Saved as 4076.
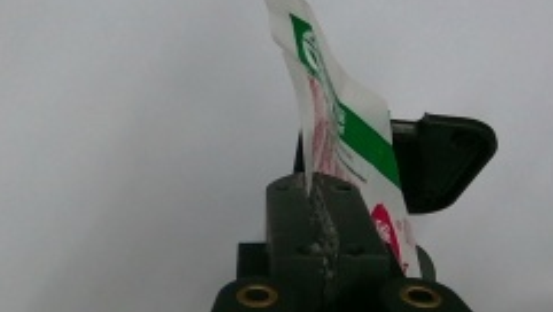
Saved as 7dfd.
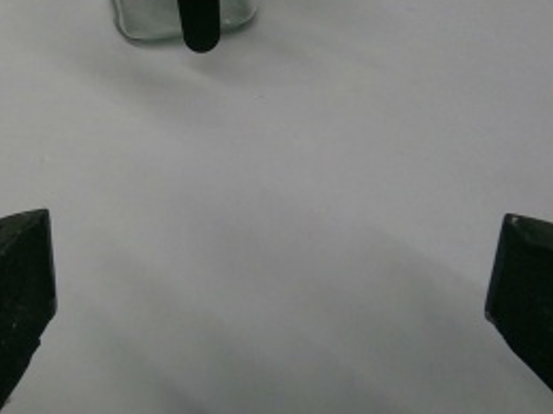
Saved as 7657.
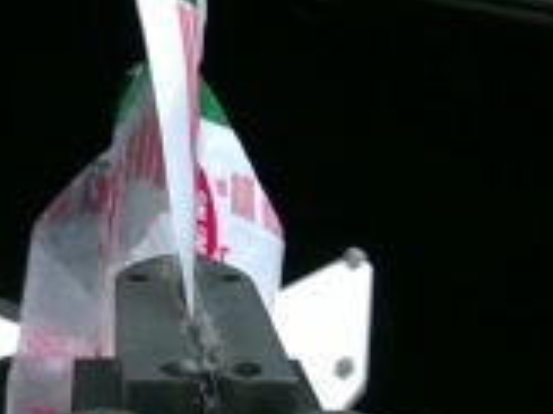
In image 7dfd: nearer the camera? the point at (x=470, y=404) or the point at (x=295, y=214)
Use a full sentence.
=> Between the point at (x=470, y=404) and the point at (x=295, y=214), the one more in the foreground is the point at (x=470, y=404).
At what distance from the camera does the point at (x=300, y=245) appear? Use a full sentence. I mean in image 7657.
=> Measured from the camera, the point at (x=300, y=245) is 141.7 cm away.
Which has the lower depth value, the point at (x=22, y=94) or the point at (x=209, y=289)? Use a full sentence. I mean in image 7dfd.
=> Between the point at (x=22, y=94) and the point at (x=209, y=289), the one closer to the camera is the point at (x=209, y=289).
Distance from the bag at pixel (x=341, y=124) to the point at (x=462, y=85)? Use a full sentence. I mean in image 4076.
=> Between the point at (x=462, y=85) and the bag at pixel (x=341, y=124), the distance is 23.4 cm.
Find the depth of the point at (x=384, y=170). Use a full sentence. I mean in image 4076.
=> The estimated depth of the point at (x=384, y=170) from the camera is 16.2 cm.
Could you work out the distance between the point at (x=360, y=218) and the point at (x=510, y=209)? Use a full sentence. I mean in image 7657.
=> From the point at (x=360, y=218) to the point at (x=510, y=209) it is 23.8 cm.
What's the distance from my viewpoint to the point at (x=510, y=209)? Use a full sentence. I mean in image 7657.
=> Seen from the camera, the point at (x=510, y=209) lies at a depth of 134.3 cm.
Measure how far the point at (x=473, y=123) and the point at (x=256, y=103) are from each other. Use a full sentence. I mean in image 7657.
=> The point at (x=256, y=103) lies at a distance from the point at (x=473, y=123) of about 35.4 cm.
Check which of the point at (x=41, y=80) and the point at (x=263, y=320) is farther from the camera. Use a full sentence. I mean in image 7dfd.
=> Of the point at (x=41, y=80) and the point at (x=263, y=320), the one sitting further away is the point at (x=41, y=80).
